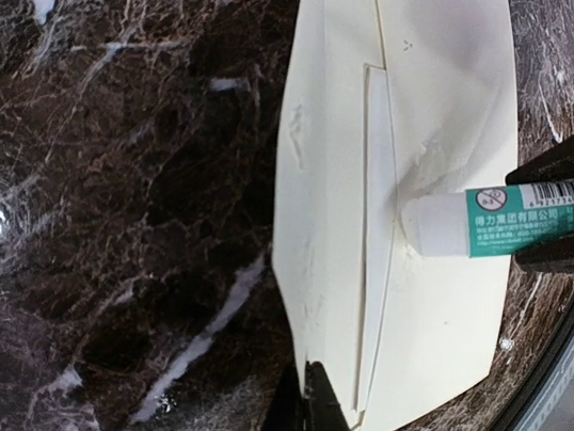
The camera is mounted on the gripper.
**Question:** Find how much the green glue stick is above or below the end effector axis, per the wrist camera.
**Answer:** Up: 3.6cm.

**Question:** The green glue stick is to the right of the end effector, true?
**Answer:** Yes.

